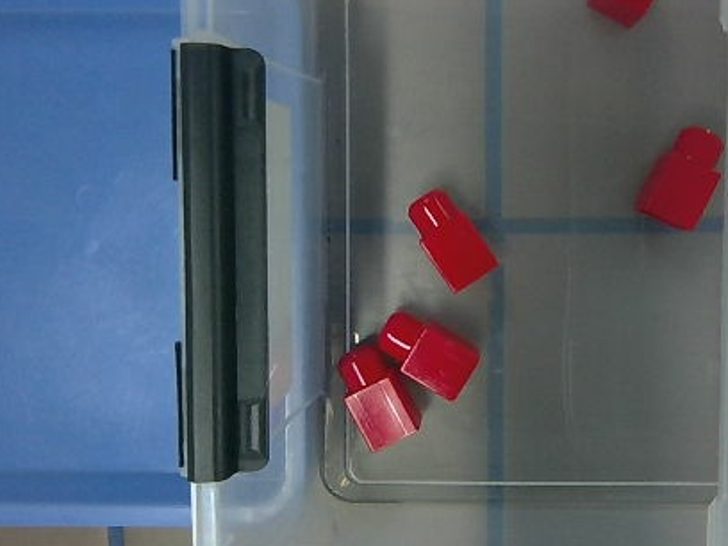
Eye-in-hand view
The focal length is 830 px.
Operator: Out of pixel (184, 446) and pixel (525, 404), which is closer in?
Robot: Pixel (184, 446).
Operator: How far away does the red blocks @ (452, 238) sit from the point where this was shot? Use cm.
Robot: 46 cm.
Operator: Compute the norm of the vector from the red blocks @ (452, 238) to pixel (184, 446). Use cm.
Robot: 19 cm.
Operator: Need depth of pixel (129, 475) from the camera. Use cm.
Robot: 53 cm.
